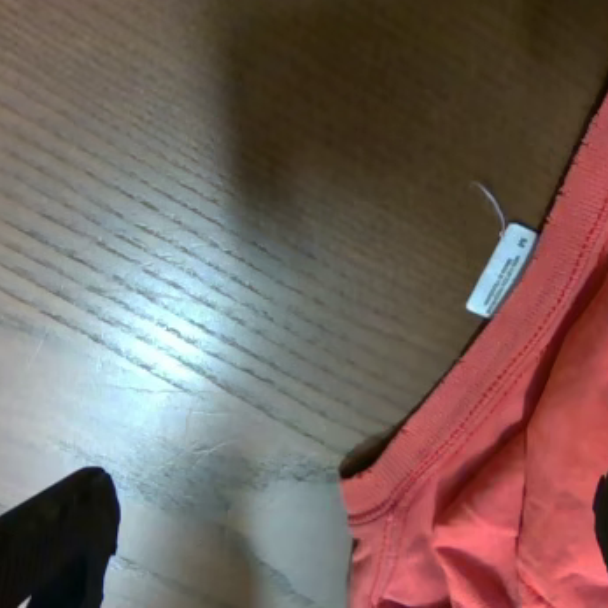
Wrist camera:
Tell me which way the white tag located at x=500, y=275 should move sideways to be centred in the frame.
Answer:
left
Hey, if I nudge the gripper 140 mm forward, are the fingertips going to end up short of the white tag?
Answer:
no
